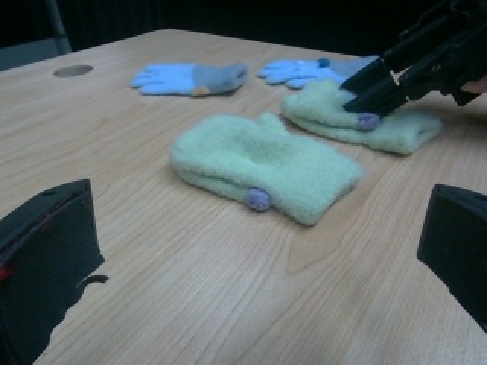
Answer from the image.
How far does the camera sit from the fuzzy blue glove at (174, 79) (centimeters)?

The camera is 36.5 centimeters from the fuzzy blue glove at (174, 79).

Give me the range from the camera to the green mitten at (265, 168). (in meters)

I'd say 0.200 meters.

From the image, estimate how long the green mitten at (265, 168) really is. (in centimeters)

I'd guess 10.6 centimeters.

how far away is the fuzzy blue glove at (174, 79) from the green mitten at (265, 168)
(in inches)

I'd say 8.3 inches.

